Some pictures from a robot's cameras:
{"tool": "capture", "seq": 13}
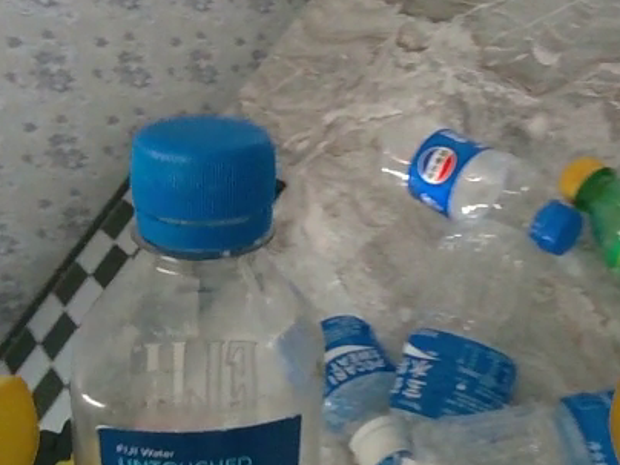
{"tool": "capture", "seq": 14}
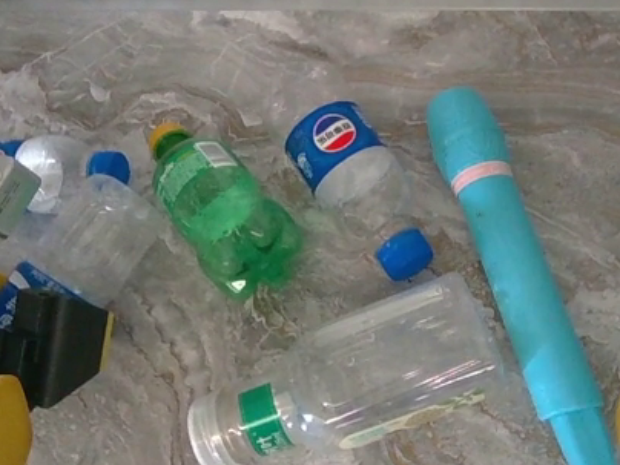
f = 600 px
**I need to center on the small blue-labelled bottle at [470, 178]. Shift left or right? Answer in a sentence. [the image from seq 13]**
For alignment with the small blue-labelled bottle at [470, 178], the direction of travel is right.

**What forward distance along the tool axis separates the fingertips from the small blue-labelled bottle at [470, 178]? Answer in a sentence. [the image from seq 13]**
The gripper's remaining advance to be level with the small blue-labelled bottle at [470, 178] is 28.0 cm.

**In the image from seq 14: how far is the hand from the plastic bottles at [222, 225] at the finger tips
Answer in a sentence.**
Measured at the fingertips, my distance to the plastic bottles at [222, 225] is 26.5 cm.

